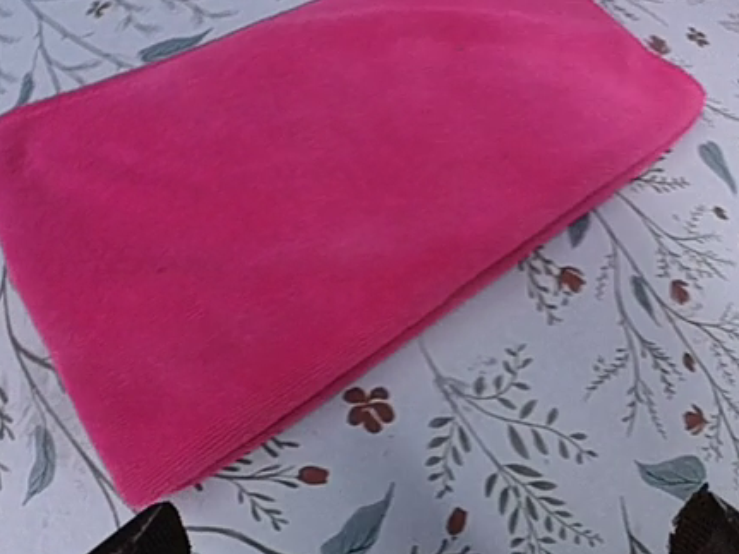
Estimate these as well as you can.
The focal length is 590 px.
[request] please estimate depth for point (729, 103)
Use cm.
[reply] 27.6
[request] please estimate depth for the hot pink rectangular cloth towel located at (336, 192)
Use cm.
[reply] 20.8
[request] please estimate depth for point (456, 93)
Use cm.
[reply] 23.0
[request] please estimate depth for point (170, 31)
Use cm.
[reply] 24.0
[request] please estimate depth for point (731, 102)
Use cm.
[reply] 27.7
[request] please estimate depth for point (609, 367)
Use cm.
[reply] 20.7
